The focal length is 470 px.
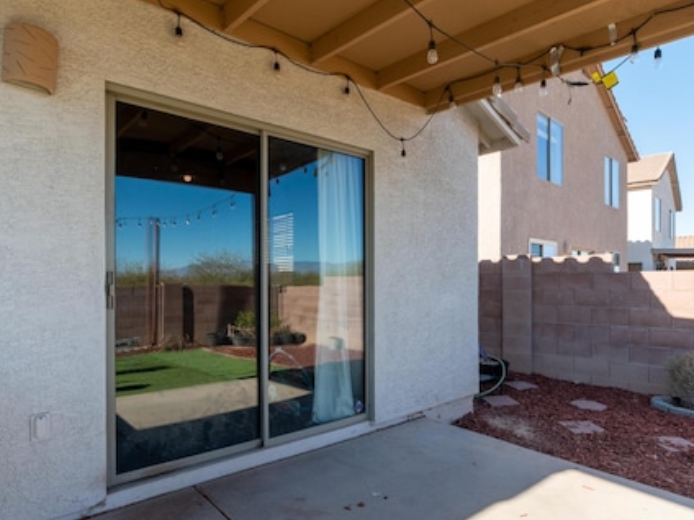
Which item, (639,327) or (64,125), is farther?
(639,327)

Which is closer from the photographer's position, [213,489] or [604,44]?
[213,489]

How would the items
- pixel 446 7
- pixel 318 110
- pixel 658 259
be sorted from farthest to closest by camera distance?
pixel 658 259, pixel 318 110, pixel 446 7

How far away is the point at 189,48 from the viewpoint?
10.9 feet

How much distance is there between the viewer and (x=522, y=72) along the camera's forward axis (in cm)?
426

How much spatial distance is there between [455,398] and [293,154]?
10.5ft

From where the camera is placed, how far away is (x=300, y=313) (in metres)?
3.96

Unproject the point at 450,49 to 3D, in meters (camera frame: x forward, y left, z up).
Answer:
(3.97, -0.86, 1.72)

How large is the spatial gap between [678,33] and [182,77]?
3.52 metres

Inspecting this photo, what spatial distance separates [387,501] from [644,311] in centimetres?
494

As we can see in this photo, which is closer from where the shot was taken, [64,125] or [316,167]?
[64,125]

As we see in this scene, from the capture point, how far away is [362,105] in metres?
4.48

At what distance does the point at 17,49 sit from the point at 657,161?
25050 mm

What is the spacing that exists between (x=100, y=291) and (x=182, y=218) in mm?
760

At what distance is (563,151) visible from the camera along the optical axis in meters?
12.1

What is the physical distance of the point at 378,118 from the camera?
4627 mm

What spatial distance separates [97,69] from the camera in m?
2.90

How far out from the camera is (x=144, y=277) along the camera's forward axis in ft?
10.2

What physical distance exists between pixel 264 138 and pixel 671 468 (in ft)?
14.1

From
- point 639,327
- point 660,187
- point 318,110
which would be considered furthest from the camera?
point 660,187

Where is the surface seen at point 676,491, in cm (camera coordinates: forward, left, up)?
(329, -242, -170)

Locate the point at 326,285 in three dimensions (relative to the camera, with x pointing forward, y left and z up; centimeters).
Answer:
(417, 18, -24)

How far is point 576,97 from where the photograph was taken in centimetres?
1262
